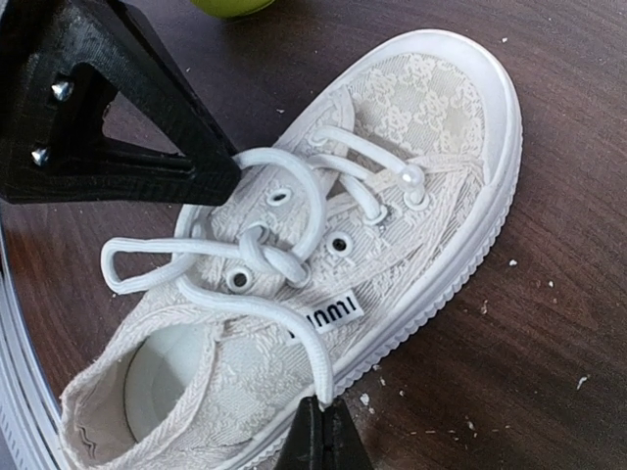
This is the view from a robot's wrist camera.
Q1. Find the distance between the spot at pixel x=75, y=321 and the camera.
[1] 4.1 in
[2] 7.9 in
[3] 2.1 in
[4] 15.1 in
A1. [2]

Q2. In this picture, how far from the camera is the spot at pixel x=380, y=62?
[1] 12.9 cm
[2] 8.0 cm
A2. [1]

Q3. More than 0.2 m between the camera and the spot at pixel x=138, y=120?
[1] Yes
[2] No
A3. [1]

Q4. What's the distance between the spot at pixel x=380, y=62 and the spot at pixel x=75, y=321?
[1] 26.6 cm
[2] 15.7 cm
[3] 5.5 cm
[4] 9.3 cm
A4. [1]

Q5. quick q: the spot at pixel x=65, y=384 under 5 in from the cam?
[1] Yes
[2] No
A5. [2]

